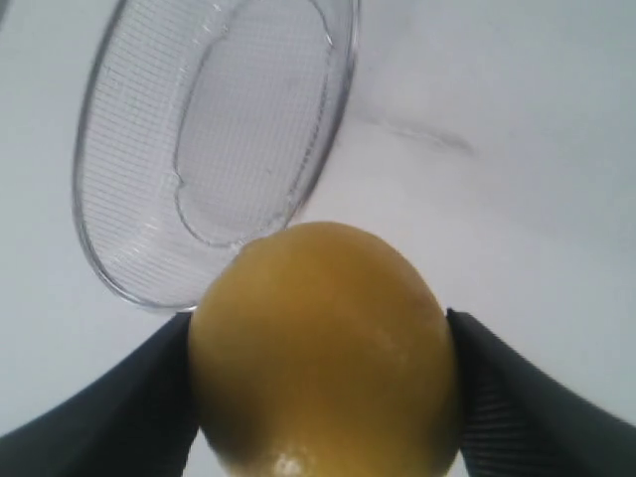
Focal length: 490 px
Prompt: The point at <582, 61> nearer to the lens than the point at <147, 350>?
Response: no

Prompt: Order the point at <34, 119> and the lemon at pixel <322, 349> by distance to the camera: which is closest?
Response: The lemon at pixel <322, 349> is closer.

Prompt: How far is the lemon at pixel <322, 349> to the point at <136, 156>? Roughly is fine.
Response: Around 38 cm, point to point.

Prompt: Distance of the point at <136, 156> from the lens? Roughly is fine.
Response: Maybe 43 cm.

Prompt: How far does the point at <299, 159> lie from the point of view of this shot? Roughly is fine.
Response: Somewhere near 38 cm.

